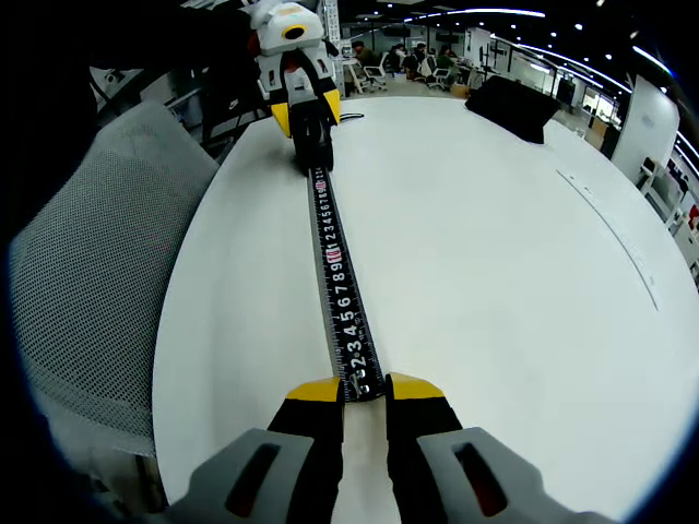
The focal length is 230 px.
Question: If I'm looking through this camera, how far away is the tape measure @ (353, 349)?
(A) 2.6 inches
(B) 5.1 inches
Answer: B

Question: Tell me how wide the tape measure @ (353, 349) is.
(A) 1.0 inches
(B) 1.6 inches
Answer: A

